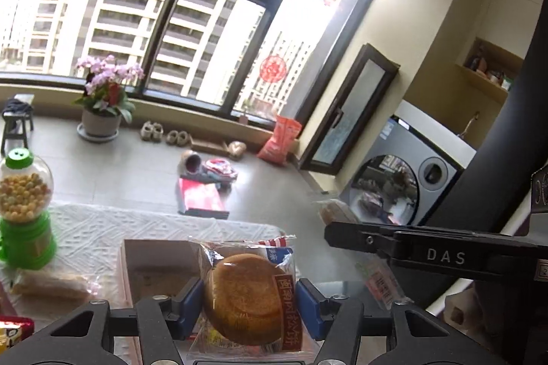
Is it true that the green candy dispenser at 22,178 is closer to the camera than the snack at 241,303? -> no
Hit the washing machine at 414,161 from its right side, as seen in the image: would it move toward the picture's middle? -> yes
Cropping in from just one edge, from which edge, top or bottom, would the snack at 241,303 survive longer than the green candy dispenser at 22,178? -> top
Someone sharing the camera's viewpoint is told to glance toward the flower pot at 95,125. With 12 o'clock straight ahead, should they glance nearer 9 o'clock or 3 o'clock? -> 9 o'clock
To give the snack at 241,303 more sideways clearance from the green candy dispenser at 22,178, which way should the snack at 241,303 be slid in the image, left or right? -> right
